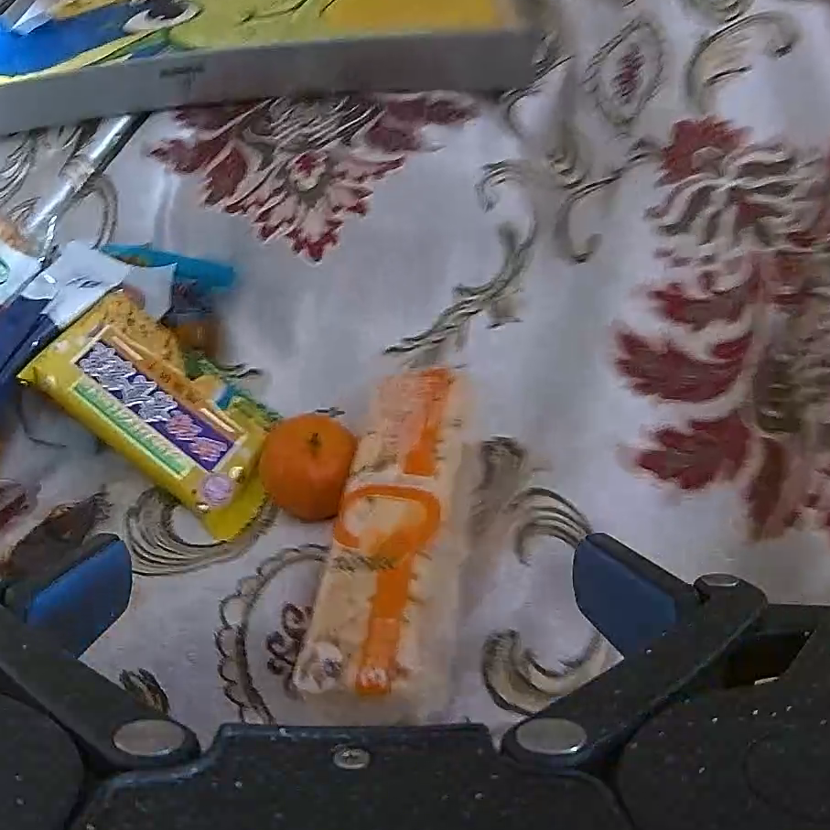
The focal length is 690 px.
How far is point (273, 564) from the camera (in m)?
0.209
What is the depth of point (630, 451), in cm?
20.2
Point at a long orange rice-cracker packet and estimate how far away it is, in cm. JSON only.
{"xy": [382, 630], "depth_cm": 16.4}
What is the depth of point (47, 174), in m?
0.351
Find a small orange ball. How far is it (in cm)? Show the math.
Pixel: (306, 461)
Edges: (290, 515), (319, 413)
Apparent size = √((319 - 290)² + (515 - 413)²) = 106 px
Physical size ≈ 3.6 cm
Depth = focal length × physical size / apparent size = 690 × 3.6 / 106 = 23.4 cm
